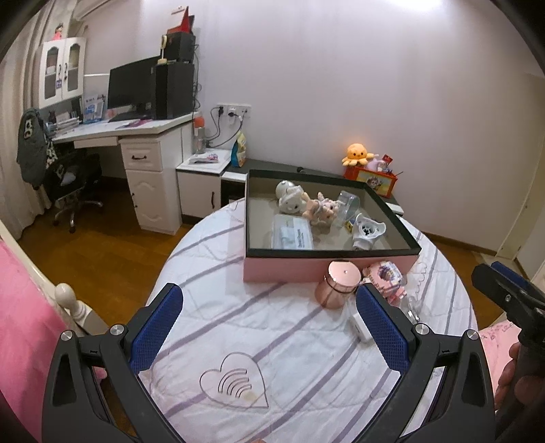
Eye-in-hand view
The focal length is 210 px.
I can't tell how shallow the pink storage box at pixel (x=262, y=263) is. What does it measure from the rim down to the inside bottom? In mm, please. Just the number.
53
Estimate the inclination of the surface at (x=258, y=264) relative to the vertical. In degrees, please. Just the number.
2
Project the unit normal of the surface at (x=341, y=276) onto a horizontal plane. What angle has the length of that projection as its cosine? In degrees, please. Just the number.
86
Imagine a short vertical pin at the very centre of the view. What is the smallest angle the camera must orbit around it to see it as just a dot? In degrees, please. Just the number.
54
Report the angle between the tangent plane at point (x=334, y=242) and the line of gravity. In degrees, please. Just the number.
89
